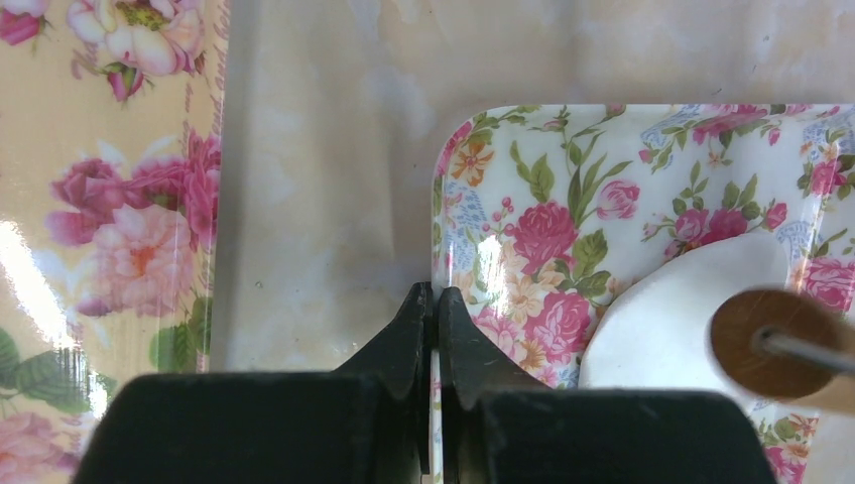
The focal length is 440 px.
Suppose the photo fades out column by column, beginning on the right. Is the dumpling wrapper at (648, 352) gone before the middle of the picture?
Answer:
Yes
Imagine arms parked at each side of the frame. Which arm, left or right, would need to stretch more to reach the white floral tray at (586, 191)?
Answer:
Left
